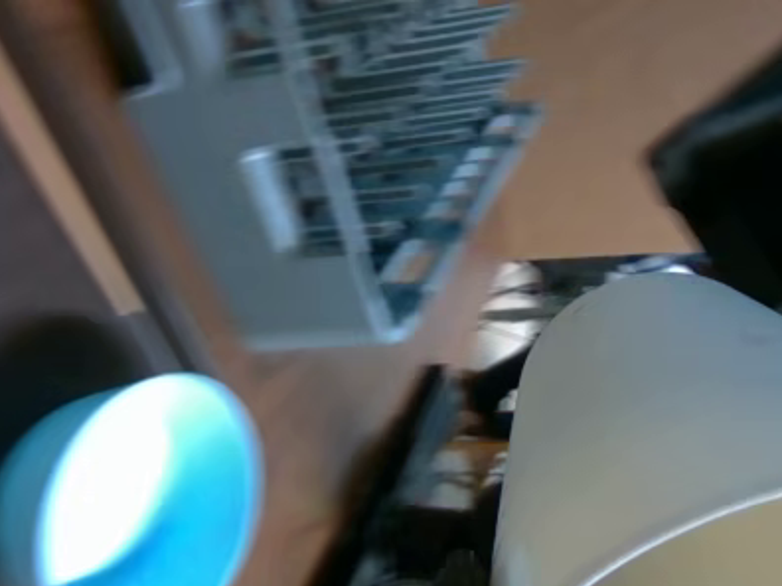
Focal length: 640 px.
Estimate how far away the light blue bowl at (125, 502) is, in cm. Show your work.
Physical size ≈ 11.4 cm
Edges: (42, 421), (227, 585)
Apparent size = √((227 - 42)² + (585 - 421)²) = 247 px
Depth = focal length · physical size / apparent size = 640 · 11.4 / 247 = 29.5 cm
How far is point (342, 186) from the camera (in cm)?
32.4
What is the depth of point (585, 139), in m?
0.839
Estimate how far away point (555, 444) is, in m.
0.096
